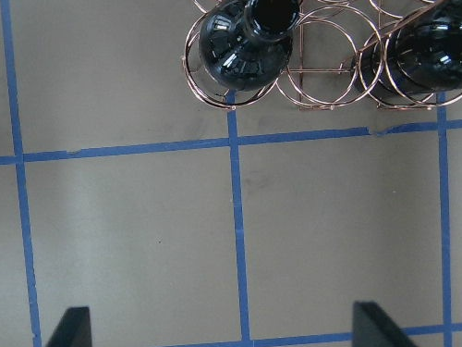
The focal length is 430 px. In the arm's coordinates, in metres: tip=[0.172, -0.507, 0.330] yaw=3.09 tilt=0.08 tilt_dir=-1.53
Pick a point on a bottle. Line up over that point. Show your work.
Bottle: at (237, 62)
Spot straight below the gripper: (201, 202)
Offset right in the picture ≈ 0.025 m
Offset up in the picture ≈ 0.123 m
Picture right, in the arm's axes = (cos(yaw), sin(yaw)) = (cos(3.09), sin(3.09)) = (-0.999, 0.052)
Picture up, in the arm's axes = (-sin(yaw), cos(yaw)) = (-0.052, -0.999)
Move = offset right · picture right + offset up · picture up = 0.025 · (-0.999, 0.052) + 0.123 · (-0.052, -0.999) = (-0.031, -0.122) m
Goal = tip + move = (0.172, -0.507) + (-0.031, -0.122) = (0.141, -0.629) m
Distance to move = √((-0.031)² + (-0.122)²) = 0.126 m
Lined up before the move (within 0.02 m)? 0.126 ≥ 0.02, so no
